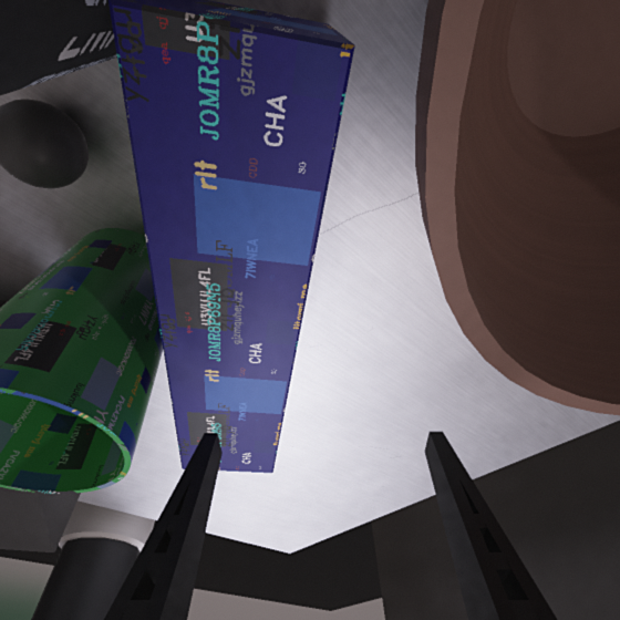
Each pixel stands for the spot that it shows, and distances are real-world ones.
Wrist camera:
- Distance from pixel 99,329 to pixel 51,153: 6.1cm
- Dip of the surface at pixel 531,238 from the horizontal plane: 58 degrees
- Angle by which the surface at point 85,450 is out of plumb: 4 degrees
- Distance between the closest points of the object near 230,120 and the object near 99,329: 0.9cm
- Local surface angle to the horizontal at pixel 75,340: 86 degrees
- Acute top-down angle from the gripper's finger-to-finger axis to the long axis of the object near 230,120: 80 degrees
